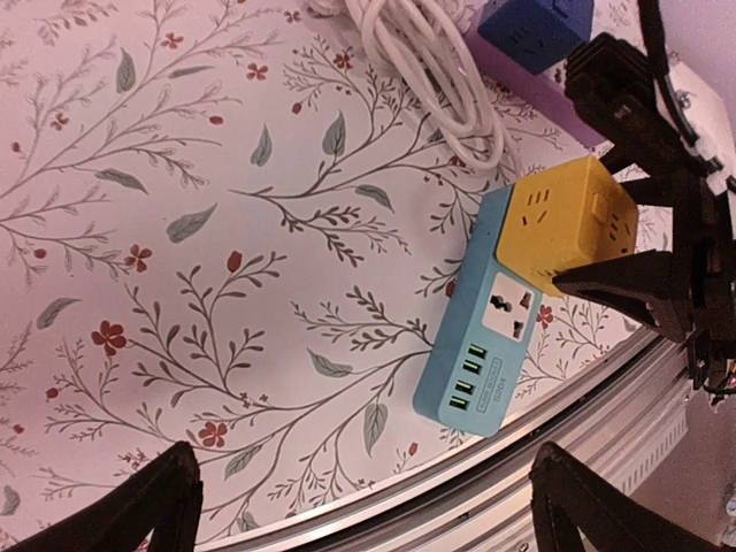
Along the viewing direction, how far away is the blue cube @ x=535, y=23? -> Approximately 20.5 centimetres
Looking at this photo, what's the depth of the strip @ x=483, y=357? -> Approximately 21.4 centimetres
Need to know the nearer one: pixel x=101, y=441 or pixel x=347, y=109. -> Pixel x=101, y=441
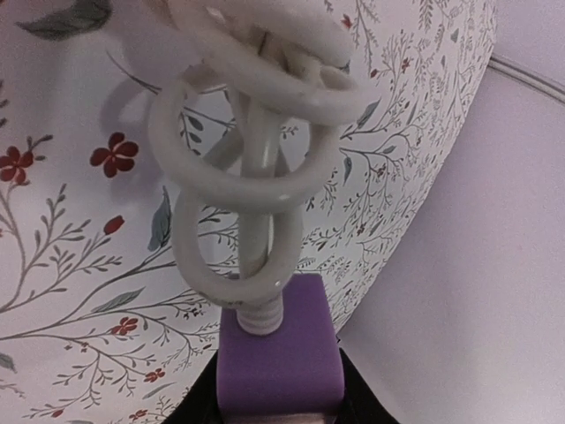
Along the viewing direction, how far away is pixel x=333, y=352? -> Approximately 7.1 centimetres
Looking at this photo, what's the depth of pixel x=386, y=102? -> Approximately 21.6 centimetres
Need to know the nearer one: pixel x=419, y=106 or pixel x=300, y=114. -> Pixel x=300, y=114
